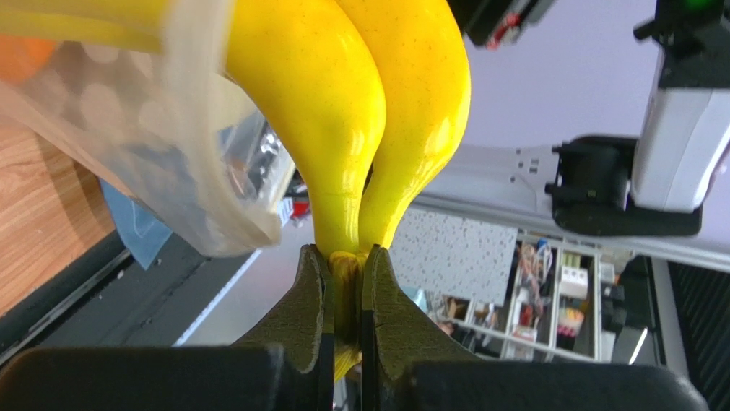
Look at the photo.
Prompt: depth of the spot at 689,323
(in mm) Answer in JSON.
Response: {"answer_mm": 4046}

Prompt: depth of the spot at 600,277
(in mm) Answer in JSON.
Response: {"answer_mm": 4635}

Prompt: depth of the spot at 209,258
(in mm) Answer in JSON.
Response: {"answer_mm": 508}

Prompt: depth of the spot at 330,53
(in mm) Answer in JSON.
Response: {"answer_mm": 114}

